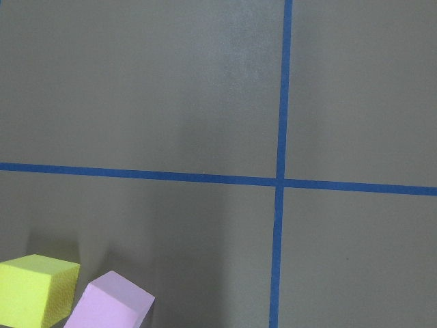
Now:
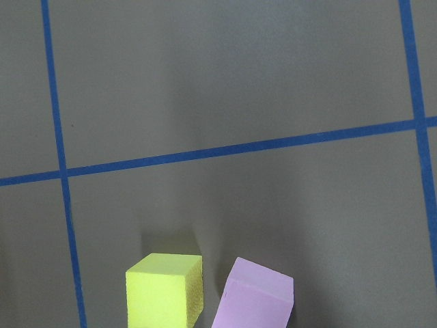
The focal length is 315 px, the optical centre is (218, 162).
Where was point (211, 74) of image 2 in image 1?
[125, 107]
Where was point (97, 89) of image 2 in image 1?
[23, 96]
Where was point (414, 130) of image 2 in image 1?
[274, 187]
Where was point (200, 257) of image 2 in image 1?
[78, 265]
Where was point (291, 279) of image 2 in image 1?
[153, 298]
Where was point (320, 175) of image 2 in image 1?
[196, 209]
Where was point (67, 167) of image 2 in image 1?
out of view
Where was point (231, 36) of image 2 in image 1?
[149, 80]
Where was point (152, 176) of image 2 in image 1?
[53, 183]
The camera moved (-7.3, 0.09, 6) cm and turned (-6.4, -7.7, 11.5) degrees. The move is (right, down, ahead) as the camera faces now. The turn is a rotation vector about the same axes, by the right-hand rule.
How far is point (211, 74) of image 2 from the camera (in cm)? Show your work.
In image 1: (125, 107)
Lens distortion: small
With the camera's turn undone = (125, 107) rotated by (6.4, 7.7, -11.5) degrees = (155, 88)
Parallax in x = 155 - 211 = -56 px
Pixels from centre = 155 - 218 = -63 px
Depth = (focal length * move right - pixels from centre * move ahead) / parallax = (315 * (-7.3) - (-63) * 6) / (-56) = (-2299.5 - (-378)) / (-56) = -1921.5 / (-56) = 34.3 cm
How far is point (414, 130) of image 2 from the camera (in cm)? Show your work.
In image 1: (274, 187)
Lens distortion: small
With the camera's turn undone = (274, 187) rotated by (6.4, 7.7, -11.5) degrees = (319, 136)
Parallax in x = 319 - 414 = -95 px
Pixels from centre = 319 - 218 = 101 px
Depth = (focal length * move right - pixels from centre * move ahead) / parallax = (315 * (-7.3) - 101 * 6) / (-95) = (-2299.5 - 606) / (-95) = -2905.5 / (-95) = 30.6 cm
